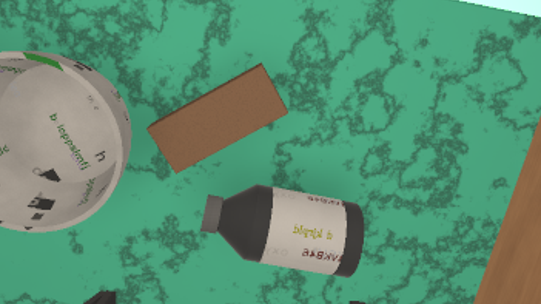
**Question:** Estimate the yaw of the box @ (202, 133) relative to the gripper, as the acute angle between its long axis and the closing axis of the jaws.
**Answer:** 31 deg

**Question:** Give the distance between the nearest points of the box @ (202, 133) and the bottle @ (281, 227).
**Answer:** 28 mm

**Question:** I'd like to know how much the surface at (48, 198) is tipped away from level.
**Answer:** 76 deg

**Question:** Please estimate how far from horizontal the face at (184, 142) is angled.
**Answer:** 0 deg

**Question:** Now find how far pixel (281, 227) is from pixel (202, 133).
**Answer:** 98 mm

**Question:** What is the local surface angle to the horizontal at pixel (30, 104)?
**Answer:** 0 deg

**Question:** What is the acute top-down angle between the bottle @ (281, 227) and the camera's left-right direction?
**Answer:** 13 deg

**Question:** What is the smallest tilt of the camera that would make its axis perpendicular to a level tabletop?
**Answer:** 20 deg

